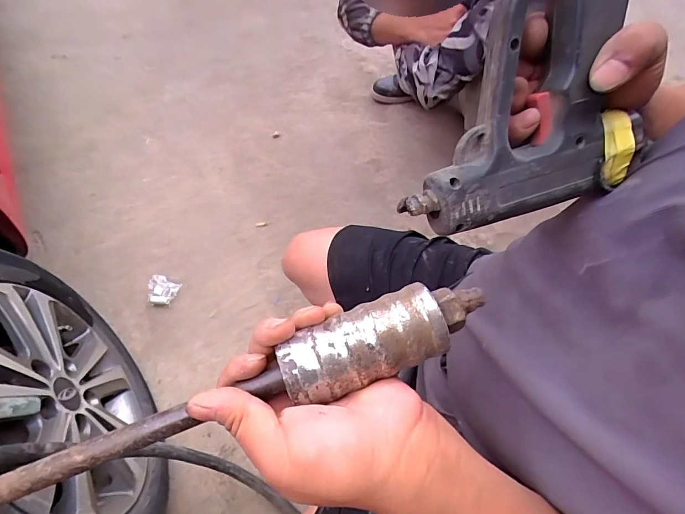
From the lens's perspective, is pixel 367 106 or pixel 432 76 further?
pixel 367 106

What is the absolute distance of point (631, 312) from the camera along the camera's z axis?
0.764 ft

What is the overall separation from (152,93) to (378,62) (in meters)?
0.795

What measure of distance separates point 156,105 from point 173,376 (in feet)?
3.079

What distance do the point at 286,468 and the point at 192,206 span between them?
1.022m

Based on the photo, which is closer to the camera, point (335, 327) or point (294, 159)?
point (335, 327)

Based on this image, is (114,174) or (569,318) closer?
(569,318)

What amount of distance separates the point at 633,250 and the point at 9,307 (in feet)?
2.550

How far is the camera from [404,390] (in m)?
0.227

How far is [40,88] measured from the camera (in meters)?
1.219

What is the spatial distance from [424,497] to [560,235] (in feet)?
0.779

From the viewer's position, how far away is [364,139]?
1178mm

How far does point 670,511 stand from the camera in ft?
0.582

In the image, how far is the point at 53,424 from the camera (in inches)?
21.53

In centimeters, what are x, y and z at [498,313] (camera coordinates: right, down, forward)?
(14.4, 5.2, 34.9)

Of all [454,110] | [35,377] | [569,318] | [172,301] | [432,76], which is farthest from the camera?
[454,110]

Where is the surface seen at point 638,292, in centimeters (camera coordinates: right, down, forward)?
(18.5, 2.2, 23.5)

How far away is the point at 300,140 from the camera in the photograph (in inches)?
46.74

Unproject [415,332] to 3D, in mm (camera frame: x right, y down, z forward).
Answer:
(44, 45, 224)

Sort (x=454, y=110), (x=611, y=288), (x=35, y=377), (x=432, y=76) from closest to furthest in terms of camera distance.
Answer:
1. (x=611, y=288)
2. (x=35, y=377)
3. (x=432, y=76)
4. (x=454, y=110)

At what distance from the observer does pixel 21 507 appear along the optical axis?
0.439m

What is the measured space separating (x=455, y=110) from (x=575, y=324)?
1020 mm

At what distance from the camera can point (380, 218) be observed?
1.057m
